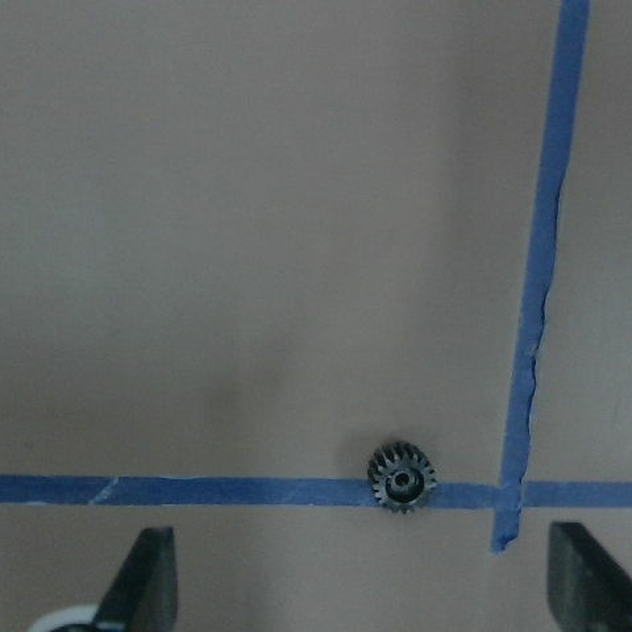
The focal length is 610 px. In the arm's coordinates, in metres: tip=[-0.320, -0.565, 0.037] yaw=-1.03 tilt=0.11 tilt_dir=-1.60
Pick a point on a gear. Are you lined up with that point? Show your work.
Gear: pixel (400, 474)
Going straight down, the gripper lands at: (335, 469)
Gap right in the image ≈ 0.021 m
Gap up in the image ≈ -0.001 m
Image right, in the arm's axes = (cos(yaw), sin(yaw)) = (cos(-1.03), sin(-1.03)) = (0.515, -0.857)
Image up, in the arm's axes = (-sin(yaw), cos(yaw)) = (0.857, 0.515)
Move = gap right * image right + gap up * image up = 0.021 * (0.515, -0.857) + (-0.001) * (0.857, 0.515) = (0.010, -0.019) m
Goal = tip + move = (-0.320, -0.565) + (0.010, -0.019) = (-0.310, -0.584) m
Length of the move = sqrt(0.010^2 + (-0.019)^2) = 0.021 m
Lined up (within 0.02 m)? 0.021 >= 0.02, so no
